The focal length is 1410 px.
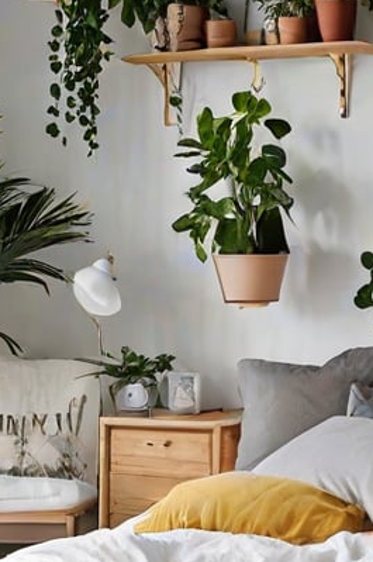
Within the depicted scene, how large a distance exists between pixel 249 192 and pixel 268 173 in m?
0.30

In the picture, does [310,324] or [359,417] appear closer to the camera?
[359,417]

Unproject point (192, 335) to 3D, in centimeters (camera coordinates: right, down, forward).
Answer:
(2, 19, 483)

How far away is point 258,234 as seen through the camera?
4430 mm

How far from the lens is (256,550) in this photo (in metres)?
3.03

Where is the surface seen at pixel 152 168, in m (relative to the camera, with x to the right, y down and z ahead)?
(-0.12, -0.39, 4.89)

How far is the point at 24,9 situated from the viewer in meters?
5.09

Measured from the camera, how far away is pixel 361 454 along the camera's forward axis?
3.41m

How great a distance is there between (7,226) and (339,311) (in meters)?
1.12

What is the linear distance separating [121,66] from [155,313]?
86 cm

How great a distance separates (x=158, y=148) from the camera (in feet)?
16.0

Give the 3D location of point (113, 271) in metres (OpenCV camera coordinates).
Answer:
(-0.25, -0.03, 4.92)

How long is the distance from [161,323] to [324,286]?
2.00 feet

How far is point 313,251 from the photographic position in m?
4.64

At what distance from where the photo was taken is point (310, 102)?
4675mm

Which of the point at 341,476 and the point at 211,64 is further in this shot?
the point at 211,64

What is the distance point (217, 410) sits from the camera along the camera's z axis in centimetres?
474

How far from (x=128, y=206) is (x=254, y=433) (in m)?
1.19

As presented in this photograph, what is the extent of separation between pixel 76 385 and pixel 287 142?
1.06m

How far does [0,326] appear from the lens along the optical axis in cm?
510

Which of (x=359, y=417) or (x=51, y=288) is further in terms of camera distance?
(x=51, y=288)
